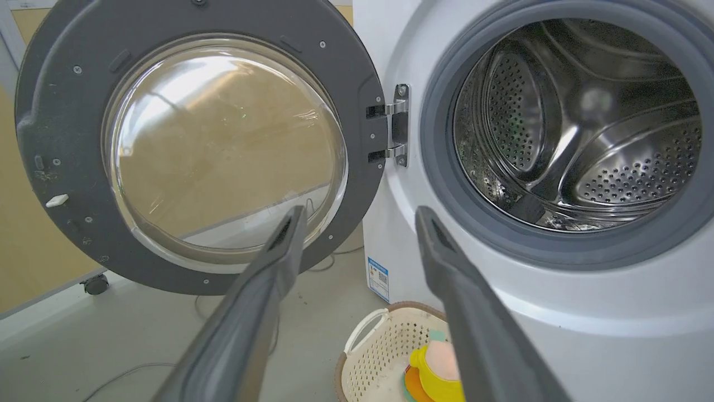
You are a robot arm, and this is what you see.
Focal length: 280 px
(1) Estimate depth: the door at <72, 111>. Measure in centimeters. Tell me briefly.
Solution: In camera coordinates, the door at <72, 111> has a depth of 28.2 centimetres.
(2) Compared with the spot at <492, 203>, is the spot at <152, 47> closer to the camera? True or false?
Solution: True
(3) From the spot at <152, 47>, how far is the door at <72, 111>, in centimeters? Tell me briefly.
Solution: The 3D distance between the spot at <152, 47> and the door at <72, 111> comes to 11.3 centimetres.
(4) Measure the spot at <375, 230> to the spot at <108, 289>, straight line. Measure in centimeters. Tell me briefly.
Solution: The real-world distance between the spot at <375, 230> and the spot at <108, 289> is approximately 88.4 centimetres.
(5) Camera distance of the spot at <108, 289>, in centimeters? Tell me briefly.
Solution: In camera coordinates, the spot at <108, 289> has a depth of 83.4 centimetres.
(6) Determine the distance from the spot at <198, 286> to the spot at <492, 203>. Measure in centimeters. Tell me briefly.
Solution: Going straight from the spot at <198, 286> to the spot at <492, 203> covers 52.2 centimetres.
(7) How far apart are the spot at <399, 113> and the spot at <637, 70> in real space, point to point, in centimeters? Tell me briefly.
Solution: The spot at <637, 70> lies at a distance from the spot at <399, 113> of about 46.8 centimetres.
